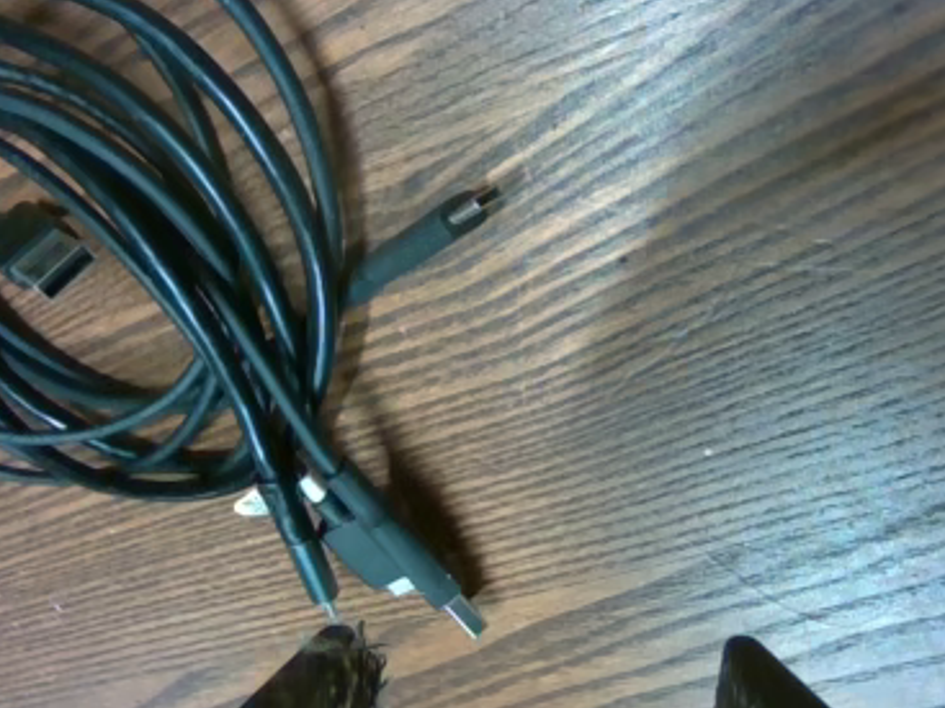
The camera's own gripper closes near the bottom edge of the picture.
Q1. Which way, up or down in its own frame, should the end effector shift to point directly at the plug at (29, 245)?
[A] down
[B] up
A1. B

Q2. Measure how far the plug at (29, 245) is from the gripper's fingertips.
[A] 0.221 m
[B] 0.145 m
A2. B

